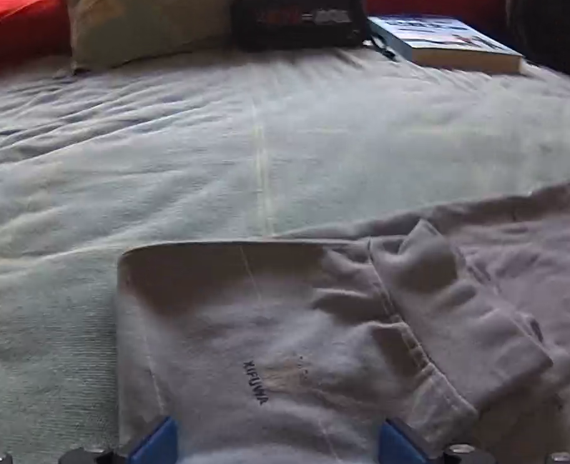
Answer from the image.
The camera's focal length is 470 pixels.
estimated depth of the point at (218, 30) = 0.64 meters
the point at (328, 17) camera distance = 0.65 meters
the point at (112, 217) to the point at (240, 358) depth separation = 0.10 meters
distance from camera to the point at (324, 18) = 0.65 meters
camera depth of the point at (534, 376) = 0.15 meters
